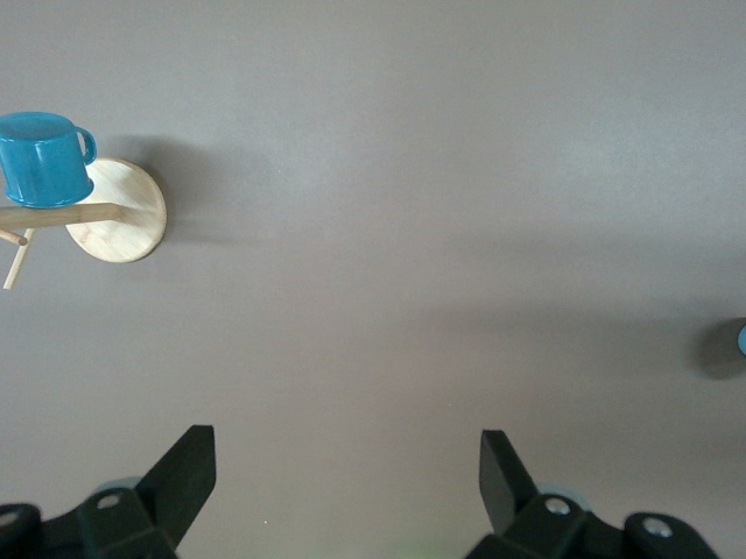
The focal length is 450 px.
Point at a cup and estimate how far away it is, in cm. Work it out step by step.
Location: (44, 160)
Opposite edges: (48, 113), (48, 207)
Apparent size = 207 - 113 = 94 px
Actual size ≈ 8.9 cm
Depth = focal length * actual size / apparent size = 450 * 8.9 / 94 = 42.6 cm
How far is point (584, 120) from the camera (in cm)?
53.2
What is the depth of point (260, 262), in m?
0.580
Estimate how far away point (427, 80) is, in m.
0.529
